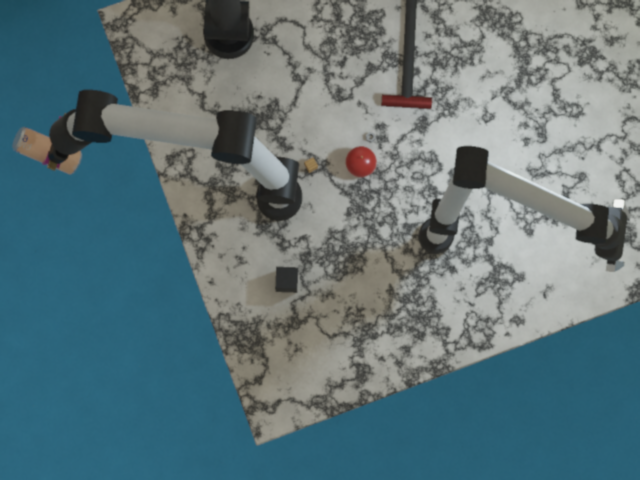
The estimated distance from the can at pixel column 41, row 149 to the spot at column 442, row 201 is 0.82 m.
The range from the camera to the hammer at pixel column 408, row 67 is 3.16 m.
The photo places the can at pixel column 41, row 149 at a depth of 2.92 m.
